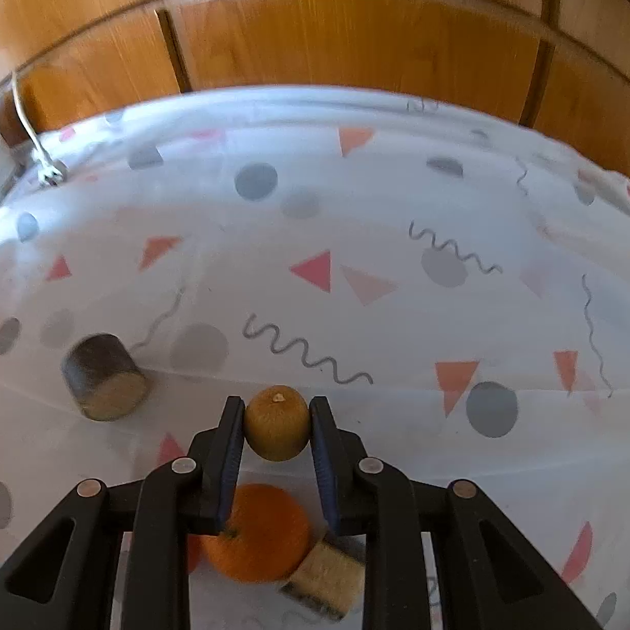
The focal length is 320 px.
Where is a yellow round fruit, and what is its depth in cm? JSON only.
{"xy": [275, 423], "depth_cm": 10.4}
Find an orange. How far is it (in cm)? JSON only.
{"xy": [264, 541], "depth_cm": 8.3}
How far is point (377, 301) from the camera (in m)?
0.160
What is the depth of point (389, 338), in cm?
14.9
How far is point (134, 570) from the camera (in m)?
0.041
